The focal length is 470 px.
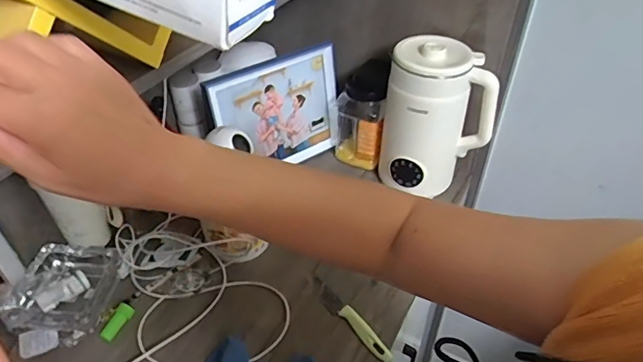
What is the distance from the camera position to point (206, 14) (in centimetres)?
29.0

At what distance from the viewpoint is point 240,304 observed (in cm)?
73.9

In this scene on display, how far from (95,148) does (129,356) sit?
49.8 centimetres

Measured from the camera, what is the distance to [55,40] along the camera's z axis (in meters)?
0.289

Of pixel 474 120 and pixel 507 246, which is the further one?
pixel 474 120

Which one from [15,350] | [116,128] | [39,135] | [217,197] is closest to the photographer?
[39,135]

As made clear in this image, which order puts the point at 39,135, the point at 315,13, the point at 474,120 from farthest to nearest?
the point at 315,13 > the point at 474,120 > the point at 39,135

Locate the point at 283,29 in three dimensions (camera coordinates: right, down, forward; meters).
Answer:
(-0.080, -0.319, 0.995)

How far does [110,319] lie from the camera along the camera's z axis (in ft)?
2.323

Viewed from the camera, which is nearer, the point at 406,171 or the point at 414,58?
the point at 414,58

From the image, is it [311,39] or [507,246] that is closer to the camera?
[507,246]

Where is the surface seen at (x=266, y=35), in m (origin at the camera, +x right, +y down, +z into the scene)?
(-0.119, -0.312, 1.014)

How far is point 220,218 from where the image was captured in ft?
1.070

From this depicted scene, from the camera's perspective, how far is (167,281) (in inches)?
29.86

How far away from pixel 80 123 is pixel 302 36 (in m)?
0.789

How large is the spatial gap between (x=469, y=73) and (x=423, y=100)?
3.36 inches

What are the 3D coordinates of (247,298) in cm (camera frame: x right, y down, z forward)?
(-11.7, 18.5, 74.4)

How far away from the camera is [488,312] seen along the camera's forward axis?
353 millimetres

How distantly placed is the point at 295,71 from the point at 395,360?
1.951 ft

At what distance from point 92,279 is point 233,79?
410mm

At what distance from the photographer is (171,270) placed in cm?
77.4

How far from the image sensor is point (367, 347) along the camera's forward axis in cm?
67.8

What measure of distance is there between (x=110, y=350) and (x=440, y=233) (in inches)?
21.41
